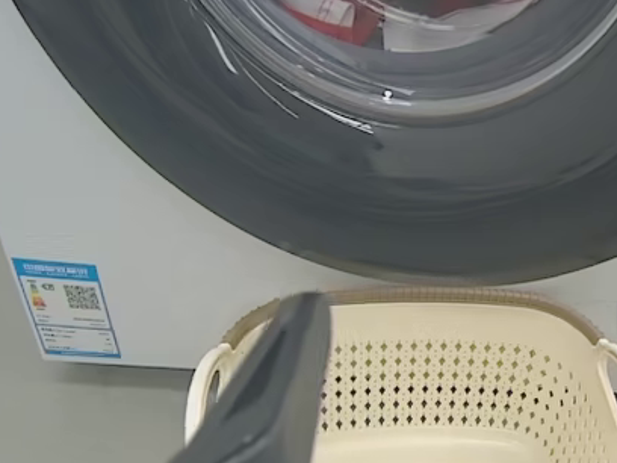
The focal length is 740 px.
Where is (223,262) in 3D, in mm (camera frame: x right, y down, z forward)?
(-51, 18, 479)

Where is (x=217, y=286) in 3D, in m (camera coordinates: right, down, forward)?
(-0.056, 0.034, 0.491)

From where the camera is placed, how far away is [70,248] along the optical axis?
1.563ft

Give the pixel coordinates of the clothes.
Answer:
[333, 11]

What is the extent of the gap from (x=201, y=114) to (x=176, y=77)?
0.019 metres

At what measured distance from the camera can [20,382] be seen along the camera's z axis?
575 millimetres

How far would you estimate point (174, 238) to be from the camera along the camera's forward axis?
1.529ft

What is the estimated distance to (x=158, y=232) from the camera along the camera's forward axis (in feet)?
1.520

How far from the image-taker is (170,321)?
0.514 meters

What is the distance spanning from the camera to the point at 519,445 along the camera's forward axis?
463mm

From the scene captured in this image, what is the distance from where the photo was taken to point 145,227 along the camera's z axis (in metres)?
0.462

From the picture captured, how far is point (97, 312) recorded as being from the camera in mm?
514
